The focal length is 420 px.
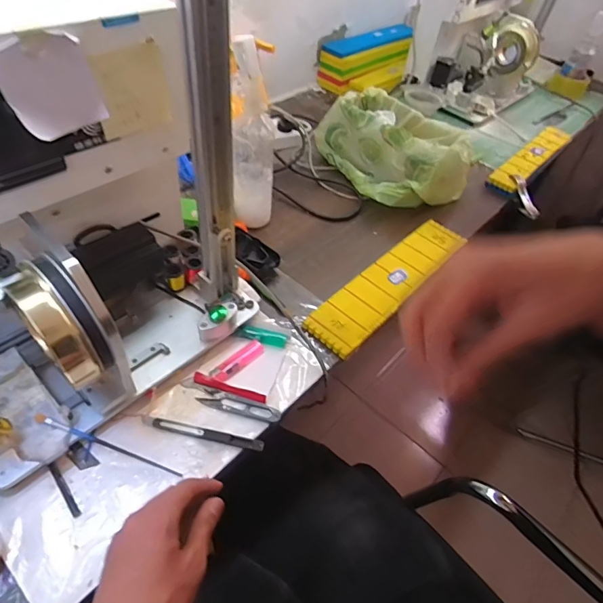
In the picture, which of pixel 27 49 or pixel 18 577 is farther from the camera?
pixel 18 577

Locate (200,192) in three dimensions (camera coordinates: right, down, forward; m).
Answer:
(-0.111, -0.120, 0.465)

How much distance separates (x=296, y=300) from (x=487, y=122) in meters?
0.740

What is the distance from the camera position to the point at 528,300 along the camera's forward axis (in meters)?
0.243

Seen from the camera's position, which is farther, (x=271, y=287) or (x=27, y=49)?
(x=271, y=287)

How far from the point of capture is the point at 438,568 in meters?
0.504

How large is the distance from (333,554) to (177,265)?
422mm

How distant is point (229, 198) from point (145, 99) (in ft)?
0.420

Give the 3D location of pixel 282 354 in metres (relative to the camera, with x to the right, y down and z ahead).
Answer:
(-0.026, 0.070, 0.564)

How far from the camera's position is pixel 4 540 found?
0.402m

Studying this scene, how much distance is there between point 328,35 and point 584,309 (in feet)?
3.539

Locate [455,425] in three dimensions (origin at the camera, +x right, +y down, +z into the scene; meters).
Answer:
(0.469, 0.378, 1.291)

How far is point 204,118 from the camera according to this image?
0.402 metres

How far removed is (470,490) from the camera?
0.533 m

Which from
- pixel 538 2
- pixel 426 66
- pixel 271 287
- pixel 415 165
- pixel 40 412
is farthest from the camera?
pixel 538 2

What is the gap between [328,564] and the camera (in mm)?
508

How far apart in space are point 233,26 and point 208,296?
2.109ft

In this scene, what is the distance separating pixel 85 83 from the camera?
14.84 inches

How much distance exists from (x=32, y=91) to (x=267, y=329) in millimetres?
363

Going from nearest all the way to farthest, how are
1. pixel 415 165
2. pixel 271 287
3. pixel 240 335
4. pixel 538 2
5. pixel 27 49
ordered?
pixel 27 49 < pixel 240 335 < pixel 271 287 < pixel 415 165 < pixel 538 2

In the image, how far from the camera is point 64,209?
49.0cm

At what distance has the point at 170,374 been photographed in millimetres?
518

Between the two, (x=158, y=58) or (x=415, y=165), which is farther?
(x=415, y=165)
